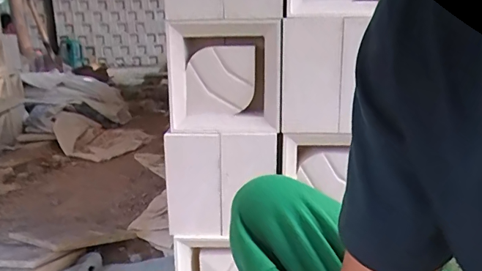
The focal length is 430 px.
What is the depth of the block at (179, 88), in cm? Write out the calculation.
Opposite edges: (168, 76), (280, 76)
True span: about 21.2 cm
Apparent span = 280 - 168 = 112 px
Distance = focal length * true span / apparent span = 430 * 21.2 / 112 = 81.4 cm
